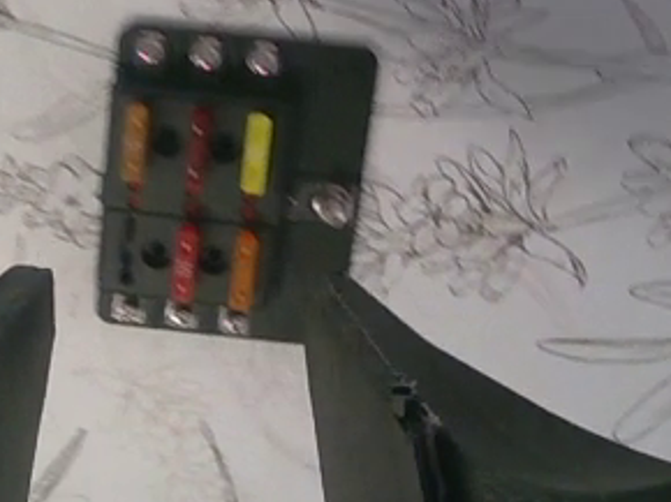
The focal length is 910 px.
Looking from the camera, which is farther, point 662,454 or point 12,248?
point 662,454

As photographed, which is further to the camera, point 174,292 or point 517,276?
point 517,276

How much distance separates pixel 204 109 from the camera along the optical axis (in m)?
0.226

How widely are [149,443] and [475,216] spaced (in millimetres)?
118

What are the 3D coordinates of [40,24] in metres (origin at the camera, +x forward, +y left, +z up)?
(0.236, 0.080, 0.062)

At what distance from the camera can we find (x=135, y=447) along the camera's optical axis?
276 mm

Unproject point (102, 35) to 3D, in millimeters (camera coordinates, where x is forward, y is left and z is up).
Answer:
(239, 63, 59)

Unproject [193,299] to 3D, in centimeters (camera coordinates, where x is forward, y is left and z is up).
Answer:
(24.0, 3.8, -1.3)

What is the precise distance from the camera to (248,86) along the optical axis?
23.6cm

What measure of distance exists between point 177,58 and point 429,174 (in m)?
0.077

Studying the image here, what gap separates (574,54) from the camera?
0.252 meters

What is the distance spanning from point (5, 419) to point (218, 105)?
0.134 meters

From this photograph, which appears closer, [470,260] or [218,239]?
[218,239]

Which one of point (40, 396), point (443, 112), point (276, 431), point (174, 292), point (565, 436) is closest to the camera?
point (565, 436)

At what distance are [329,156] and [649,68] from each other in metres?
0.088

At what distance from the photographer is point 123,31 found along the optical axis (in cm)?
23.6

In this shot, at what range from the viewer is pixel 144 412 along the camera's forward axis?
272mm

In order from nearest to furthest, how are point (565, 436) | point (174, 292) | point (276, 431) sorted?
point (565, 436), point (174, 292), point (276, 431)

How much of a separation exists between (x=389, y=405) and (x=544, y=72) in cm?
17.9

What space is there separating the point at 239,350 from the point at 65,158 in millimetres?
75

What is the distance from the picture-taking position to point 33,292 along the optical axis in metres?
0.125

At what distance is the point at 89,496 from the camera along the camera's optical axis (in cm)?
27.9

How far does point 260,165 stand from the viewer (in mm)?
224
